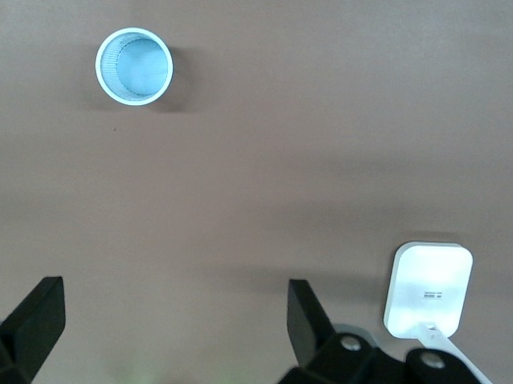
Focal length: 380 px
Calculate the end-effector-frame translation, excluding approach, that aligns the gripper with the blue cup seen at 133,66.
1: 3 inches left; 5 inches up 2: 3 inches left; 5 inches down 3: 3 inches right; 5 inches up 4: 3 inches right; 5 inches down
1
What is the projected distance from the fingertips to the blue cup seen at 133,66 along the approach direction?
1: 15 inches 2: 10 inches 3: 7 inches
1
